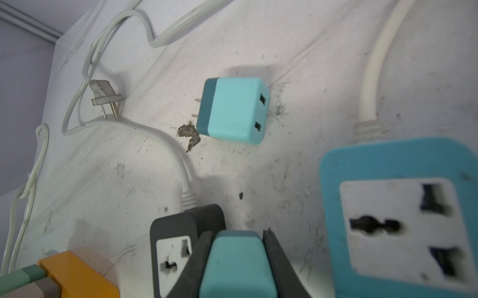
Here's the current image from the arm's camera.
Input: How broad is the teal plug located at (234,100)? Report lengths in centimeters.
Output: 4.9 cm
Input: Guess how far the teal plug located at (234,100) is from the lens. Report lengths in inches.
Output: 4.4 in
